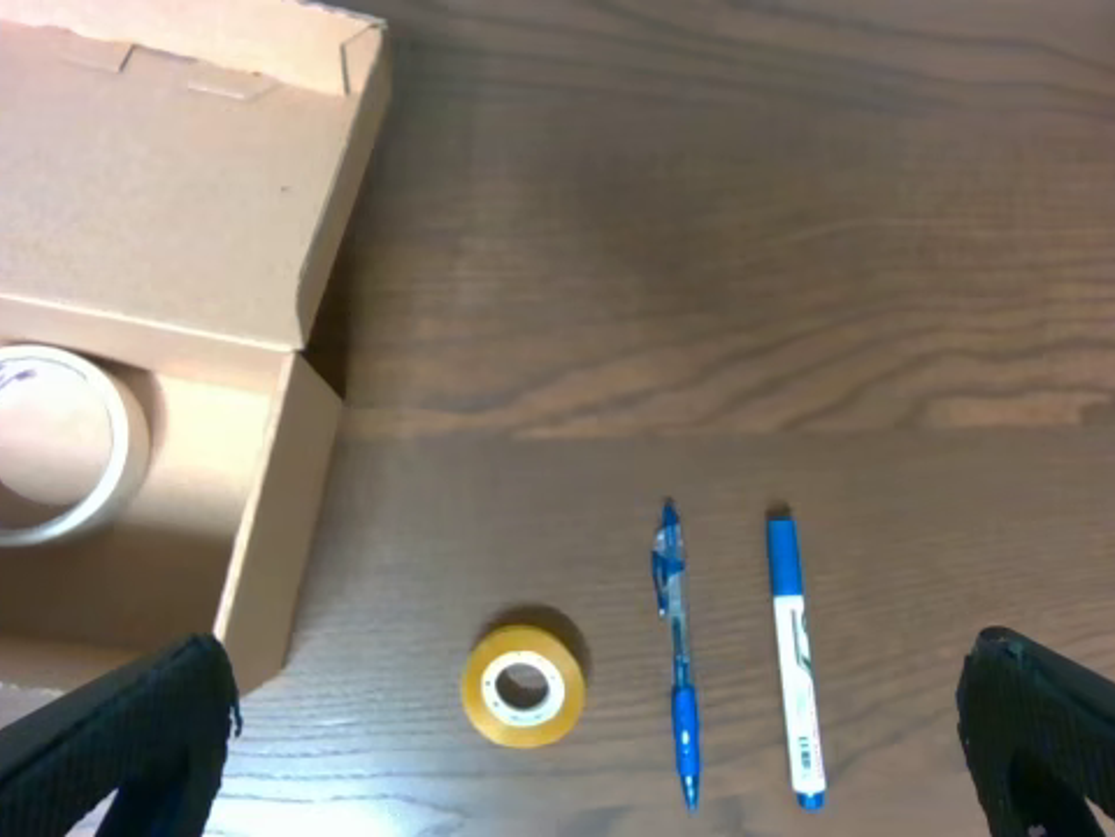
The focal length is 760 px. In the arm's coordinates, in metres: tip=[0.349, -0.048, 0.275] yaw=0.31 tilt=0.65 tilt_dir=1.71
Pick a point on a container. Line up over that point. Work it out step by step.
Container: pixel (112, 212)
Going straight down, the gripper lands at: (516, 607)
Offset right in the picture: about -0.166 m
Offset up in the picture: about 0.152 m
Picture right, in the arm's axes = (cos(yaw), sin(yaw)) = (cos(0.31), sin(0.31)) = (0.952, 0.305)
Picture up, in the arm's axes = (-sin(yaw), cos(yaw)) = (-0.305, 0.952)
Move = offset right * picture right + offset up * picture up = -0.166 * (0.952, 0.305) + 0.152 * (-0.305, 0.952) = (-0.204, 0.094) m
New position = tip + move = (0.349, -0.048) + (-0.204, 0.094) = (0.145, 0.046) m
Distance to move = sqrt((-0.204)^2 + 0.094^2) = 0.225 m
Lined up before the move (within 0.02 m)? 0.225 >= 0.02, so no
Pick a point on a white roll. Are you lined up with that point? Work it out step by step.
White roll: pixel (17, 442)
Going straight down, the gripper lands at: (516, 607)
Offset right in the picture: about -0.238 m
Offset up in the picture: about 0.073 m
Picture right, in the arm's axes = (cos(yaw), sin(yaw)) = (cos(0.31), sin(0.31)) = (0.952, 0.305)
Picture up, in the arm's axes = (-sin(yaw), cos(yaw)) = (-0.305, 0.952)
Move = offset right * picture right + offset up * picture up = -0.238 * (0.952, 0.305) + 0.073 * (-0.305, 0.952) = (-0.249, -0.003) m
New position = tip + move = (0.349, -0.048) + (-0.249, -0.003) = (0.100, -0.051) m
Distance to move = sqrt((-0.249)^2 + (-0.003)^2) = 0.249 m
Lined up (within 0.02 m)? 0.249 >= 0.02, so no
